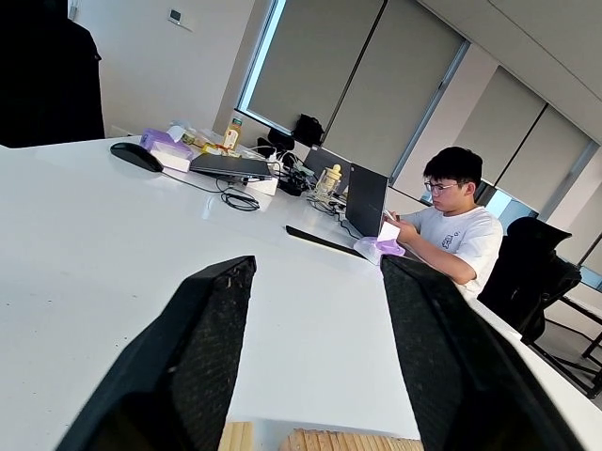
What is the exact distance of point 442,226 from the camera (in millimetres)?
1236

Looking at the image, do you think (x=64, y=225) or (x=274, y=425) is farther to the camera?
(x=64, y=225)

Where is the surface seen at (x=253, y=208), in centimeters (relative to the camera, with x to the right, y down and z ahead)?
(-14.5, -9.1, 71.6)

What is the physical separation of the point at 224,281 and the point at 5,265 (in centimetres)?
27.5

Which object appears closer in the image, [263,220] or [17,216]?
[17,216]

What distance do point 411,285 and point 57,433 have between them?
20.1 centimetres

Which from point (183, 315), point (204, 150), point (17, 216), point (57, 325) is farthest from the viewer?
point (204, 150)

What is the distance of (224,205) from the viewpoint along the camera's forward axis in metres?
0.642

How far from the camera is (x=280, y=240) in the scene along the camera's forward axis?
1.964 feet

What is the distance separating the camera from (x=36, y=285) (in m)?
0.229

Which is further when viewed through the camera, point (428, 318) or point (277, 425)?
point (277, 425)

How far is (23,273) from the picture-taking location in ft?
0.763

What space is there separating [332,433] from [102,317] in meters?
0.201

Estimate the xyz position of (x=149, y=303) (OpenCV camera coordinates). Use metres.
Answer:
(-0.152, 0.055, 0.269)

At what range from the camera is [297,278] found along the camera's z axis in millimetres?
463

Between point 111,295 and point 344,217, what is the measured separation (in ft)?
3.389

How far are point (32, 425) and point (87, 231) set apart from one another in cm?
23.4

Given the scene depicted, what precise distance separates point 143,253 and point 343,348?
0.263 metres

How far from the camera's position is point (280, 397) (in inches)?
9.38

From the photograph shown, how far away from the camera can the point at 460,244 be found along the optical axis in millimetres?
1139

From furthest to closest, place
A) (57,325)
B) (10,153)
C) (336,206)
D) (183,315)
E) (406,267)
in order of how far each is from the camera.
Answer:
(336,206)
(10,153)
(57,325)
(406,267)
(183,315)

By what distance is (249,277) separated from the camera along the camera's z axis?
0.098 m

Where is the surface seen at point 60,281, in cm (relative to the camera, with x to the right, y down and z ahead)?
(-21.4, 3.2, 24.4)
